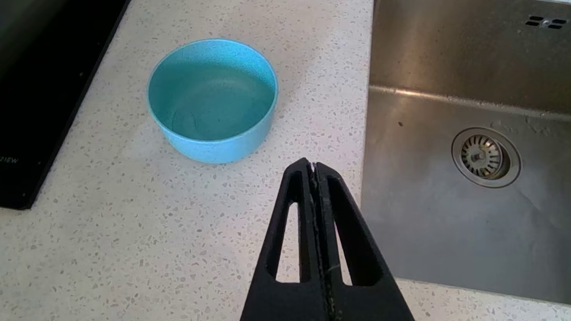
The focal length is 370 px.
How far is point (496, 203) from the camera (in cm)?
45.0
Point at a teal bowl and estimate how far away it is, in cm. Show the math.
Location: (214, 84)
Endpoints: (197, 160), (224, 39)
Size in pixels = √((224 - 197)² + (160 - 39)²) = 124 px
Real size ≈ 11.1 cm
Distance = focal length · real size / size in pixels = 370 · 11.1 / 124 = 33.1 cm
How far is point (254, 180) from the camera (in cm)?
32.1
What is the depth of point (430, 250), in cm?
42.0
